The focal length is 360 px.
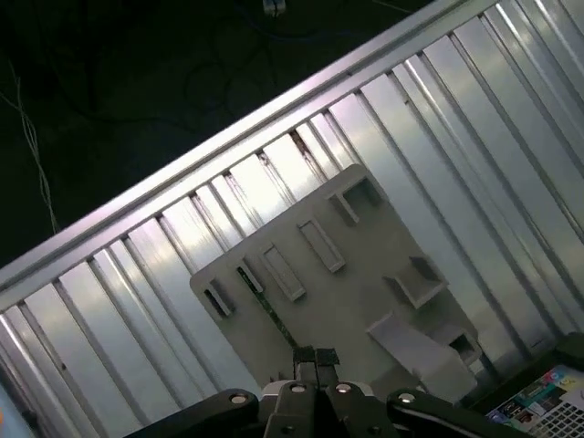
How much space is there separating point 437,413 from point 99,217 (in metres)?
0.351

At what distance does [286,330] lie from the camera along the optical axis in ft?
1.151

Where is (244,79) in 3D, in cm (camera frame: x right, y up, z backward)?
(-15.3, 47.7, -118.8)

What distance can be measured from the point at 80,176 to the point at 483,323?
3.960 feet

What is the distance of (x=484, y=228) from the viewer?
37.2 cm

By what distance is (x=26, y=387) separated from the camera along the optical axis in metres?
0.350

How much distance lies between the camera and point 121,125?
1168 millimetres

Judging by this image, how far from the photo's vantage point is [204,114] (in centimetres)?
117.9

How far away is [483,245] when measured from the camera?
370 millimetres

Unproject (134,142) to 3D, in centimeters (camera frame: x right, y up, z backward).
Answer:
(-50.6, 26.5, -116.7)

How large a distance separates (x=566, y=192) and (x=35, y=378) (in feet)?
1.875

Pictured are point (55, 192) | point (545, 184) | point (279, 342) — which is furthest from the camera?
point (55, 192)

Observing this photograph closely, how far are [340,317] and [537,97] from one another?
311 mm

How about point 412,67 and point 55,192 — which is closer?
point 412,67

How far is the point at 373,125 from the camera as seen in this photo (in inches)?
14.71

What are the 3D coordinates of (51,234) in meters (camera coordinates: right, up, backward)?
(-0.769, -0.031, -1.153)

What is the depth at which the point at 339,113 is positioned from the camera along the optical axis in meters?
0.372

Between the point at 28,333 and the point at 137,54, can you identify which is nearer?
the point at 28,333

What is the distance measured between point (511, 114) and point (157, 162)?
103.5cm

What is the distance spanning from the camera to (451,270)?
368mm

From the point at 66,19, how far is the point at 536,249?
4.780ft

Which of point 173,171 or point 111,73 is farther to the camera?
point 111,73

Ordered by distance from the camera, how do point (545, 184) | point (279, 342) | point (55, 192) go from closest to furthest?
point (279, 342)
point (545, 184)
point (55, 192)
